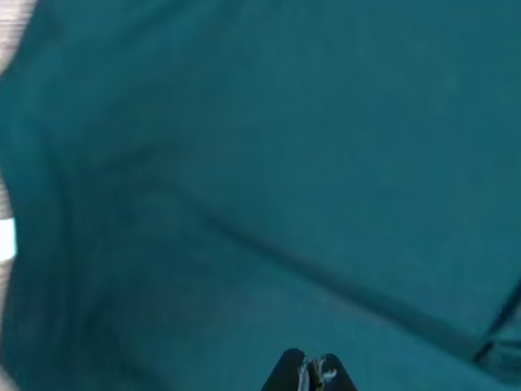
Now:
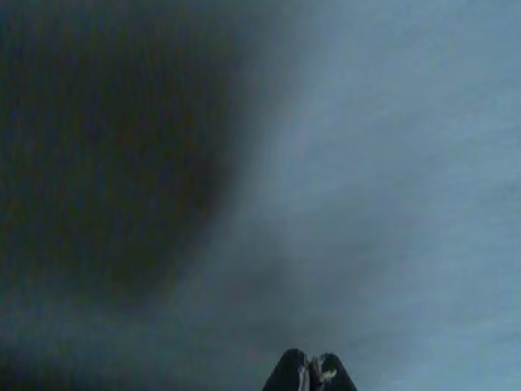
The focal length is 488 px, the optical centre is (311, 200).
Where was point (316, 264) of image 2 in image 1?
[318, 140]
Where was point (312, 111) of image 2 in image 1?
[325, 91]
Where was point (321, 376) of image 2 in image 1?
on the gripper
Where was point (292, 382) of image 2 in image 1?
on the gripper
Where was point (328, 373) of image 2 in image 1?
on the gripper
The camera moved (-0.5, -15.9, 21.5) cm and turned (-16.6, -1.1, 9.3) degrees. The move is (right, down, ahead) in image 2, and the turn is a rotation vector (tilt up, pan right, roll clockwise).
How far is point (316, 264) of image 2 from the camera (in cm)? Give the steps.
Same point in image 1: (318, 140)
Lens distortion: small
With the camera's turn undone = (318, 140) rotated by (16.6, 1.1, -9.3) degrees = (306, -14)
Parallax in y = -14 − 264 = -278 px
Pixels from centre = -14 − 200 = -214 px
Depth = (focal length × move down − pixels from centre × move ahead) / parallax = (488 × (-15.9) − (-214) × 21.5) / (-278) = (-7759.2 − (-4601)) / (-278) = -3158.2 / (-278) = 11.4 cm
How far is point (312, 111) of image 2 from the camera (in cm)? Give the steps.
Same point in image 1: (325, 91)
Lens distortion: small
With the camera's turn undone = (325, 91) rotated by (16.6, 1.1, -9.3) degrees = (304, -74)
Parallax in y = -74 − 111 = -185 px
Pixels from centre = -74 − 200 = -274 px
Depth = (focal length × move down − pixels from centre × move ahead) / parallax = (488 × (-15.9) − (-274) × 21.5) / (-185) = (-7759.2 − (-5891)) / (-185) = -1868.2 / (-185) = 10.1 cm
